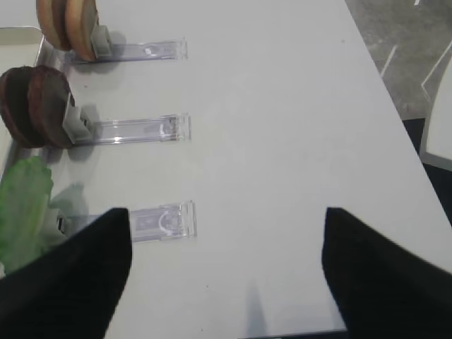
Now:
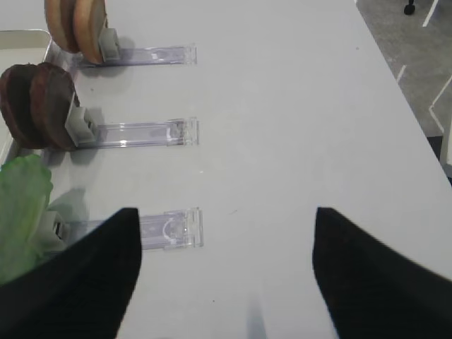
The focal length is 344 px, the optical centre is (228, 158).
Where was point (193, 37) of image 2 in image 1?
[183, 31]
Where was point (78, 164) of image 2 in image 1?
[76, 160]
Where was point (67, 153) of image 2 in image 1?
[65, 150]
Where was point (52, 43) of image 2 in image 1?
[45, 41]
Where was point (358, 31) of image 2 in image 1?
[344, 23]
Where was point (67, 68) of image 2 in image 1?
[60, 65]
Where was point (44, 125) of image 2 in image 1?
[42, 126]
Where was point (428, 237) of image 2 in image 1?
[403, 224]
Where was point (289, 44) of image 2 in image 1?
[277, 37]
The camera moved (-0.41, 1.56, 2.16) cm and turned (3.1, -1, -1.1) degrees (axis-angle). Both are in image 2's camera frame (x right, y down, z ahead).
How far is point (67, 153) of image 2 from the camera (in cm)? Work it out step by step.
Same point in image 1: (65, 150)
Lens distortion: small
Corrected for the turn = (65, 150) rotated by (-3.1, 1, 1.1) degrees = (72, 166)
Parallax in y = 166 − 153 = 13 px
Pixels from centre = 166 − 158 = 8 px
Depth = (focal length × move down − pixels from centre × move ahead) ÷ parallax = (344 × 1.56 − 8 × 2.16) ÷ 13 = (536.64 − 17.28) ÷ 13 = 519.36 ÷ 13 = 40.0 cm
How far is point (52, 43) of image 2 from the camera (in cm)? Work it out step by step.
Same point in image 1: (45, 41)
Lens distortion: small
Corrected for the turn = (45, 41) rotated by (-3.1, 1, 1.1) degrees = (58, 59)
Parallax in y = 59 − 43 = 16 px
Pixels from centre = 59 − 158 = -99 px
Depth = (focal length × move down − pixels from centre × move ahead) ÷ parallax = (344 × 1.56 − (-99) × 2.16) ÷ 16 = (536.64 − (-213.84)) ÷ 16 = 750.48 ÷ 16 = 46.9 cm
